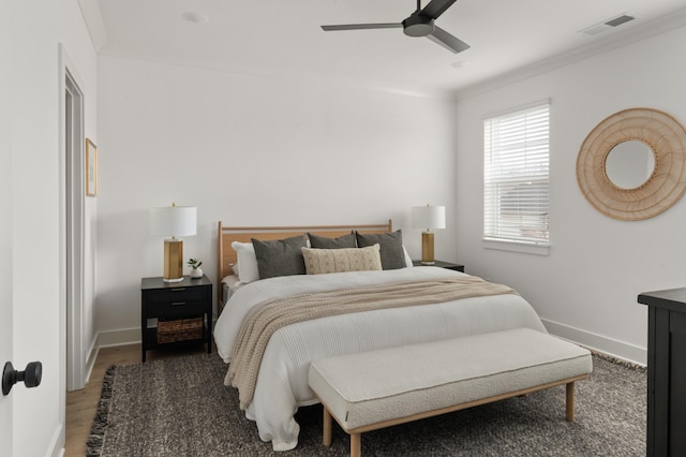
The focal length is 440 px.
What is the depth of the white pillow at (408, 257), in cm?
442.2
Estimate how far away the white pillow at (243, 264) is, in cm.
375.0
